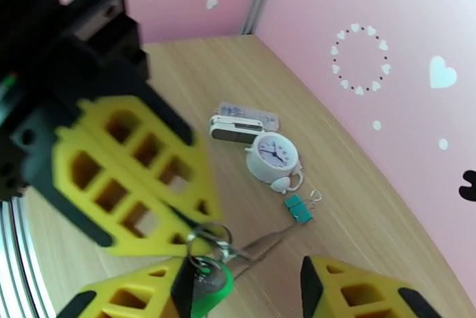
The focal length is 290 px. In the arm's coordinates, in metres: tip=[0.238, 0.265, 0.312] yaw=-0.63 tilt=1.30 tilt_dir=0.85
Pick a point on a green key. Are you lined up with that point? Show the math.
Green key: pixel (212, 289)
Where the gripper would land if it went straight down: below the picture
Error right in the picture ≈ -0.011 m
Error up in the picture ≈ -0.005 m, ignoring height (the point only appears above the landing spot because of the viewpoint)
Picture right, in the arm's axes = (cos(yaw), sin(yaw)) = (cos(-0.63), sin(-0.63)) = (0.808, -0.589)
Picture up, in the arm's axes = (-sin(yaw), cos(yaw)) = (0.589, 0.808)
Move = error right × picture right + error up × picture up = -0.011 × (0.808, -0.589) + (-0.005) × (0.589, 0.808) = (-0.012, 0.002) m
Target = tip + move = (0.238, 0.265) + (-0.012, 0.002) = (0.226, 0.267) m
Length of the move = √((-0.012)² + 0.002²) = 0.012 m
Lined up (within 0.02 m)? 0.012 < 0.02, so yes
